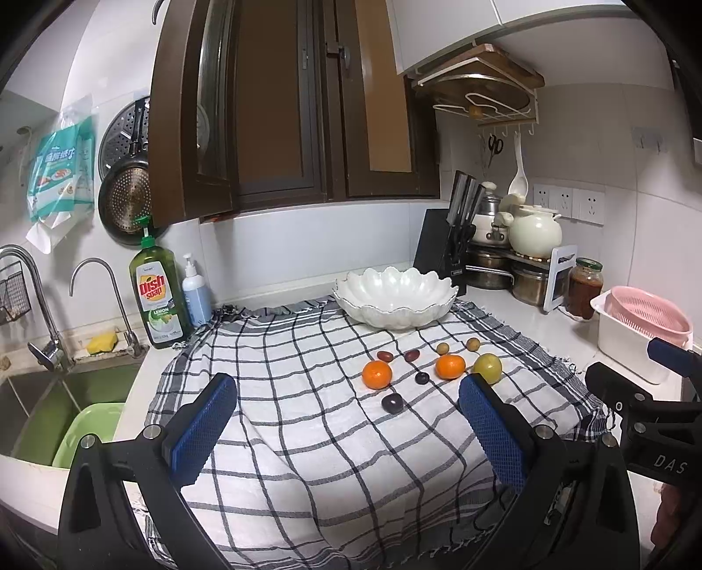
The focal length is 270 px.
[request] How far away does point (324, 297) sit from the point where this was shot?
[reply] Somewhere near 72.7 centimetres.
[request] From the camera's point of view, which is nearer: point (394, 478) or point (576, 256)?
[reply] It's point (394, 478).
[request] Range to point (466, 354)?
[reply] I'd estimate 44.5 centimetres.
